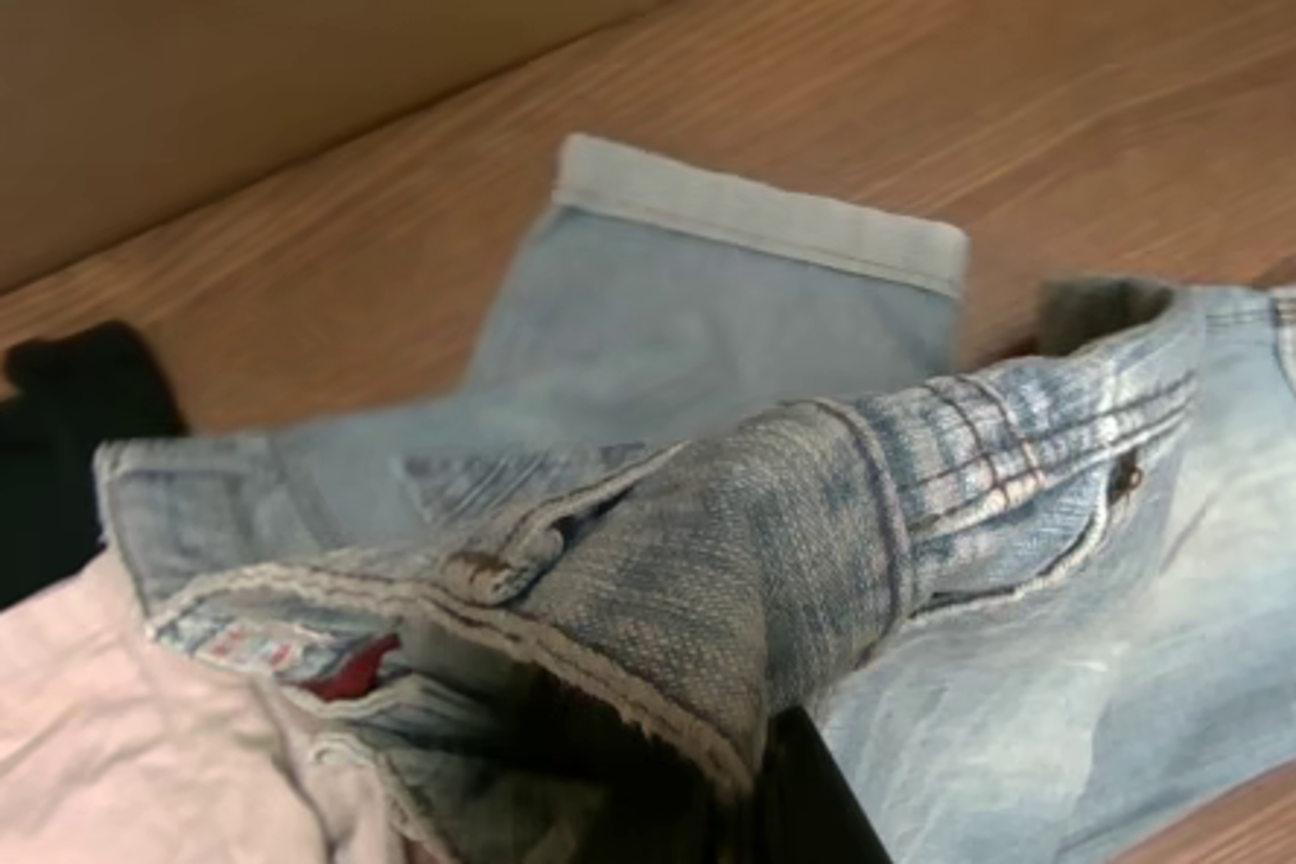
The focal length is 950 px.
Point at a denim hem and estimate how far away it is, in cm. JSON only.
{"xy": [617, 182], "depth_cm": 45.8}
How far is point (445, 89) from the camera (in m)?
0.46
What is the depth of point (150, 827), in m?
0.37
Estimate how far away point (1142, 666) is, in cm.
40.7
